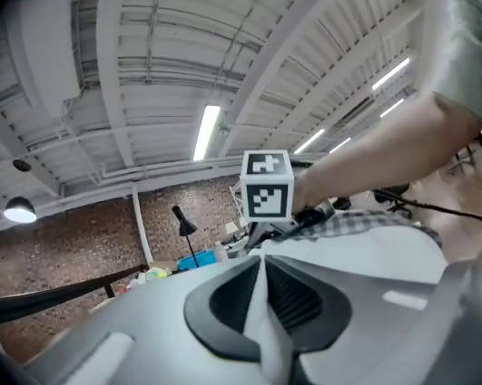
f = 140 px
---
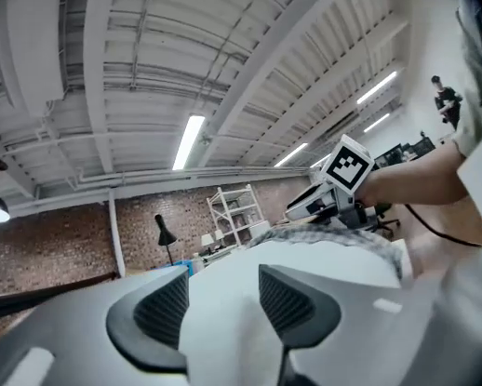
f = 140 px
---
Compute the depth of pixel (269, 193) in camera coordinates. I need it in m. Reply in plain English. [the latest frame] Somewhere near 4.81 m.
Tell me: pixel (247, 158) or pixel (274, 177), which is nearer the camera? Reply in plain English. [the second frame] Pixel (247, 158), it seems.
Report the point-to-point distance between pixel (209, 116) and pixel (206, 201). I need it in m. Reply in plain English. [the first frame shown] Estimated: 1.98 m.
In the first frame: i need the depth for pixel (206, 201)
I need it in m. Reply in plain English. It's roughly 3.16 m from the lens.
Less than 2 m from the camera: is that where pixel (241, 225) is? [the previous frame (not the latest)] Nope
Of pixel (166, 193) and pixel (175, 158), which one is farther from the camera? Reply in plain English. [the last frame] It would be pixel (166, 193).
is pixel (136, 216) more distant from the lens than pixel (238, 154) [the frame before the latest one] Nope
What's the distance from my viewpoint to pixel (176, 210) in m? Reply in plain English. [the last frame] About 2.90 m from the camera.
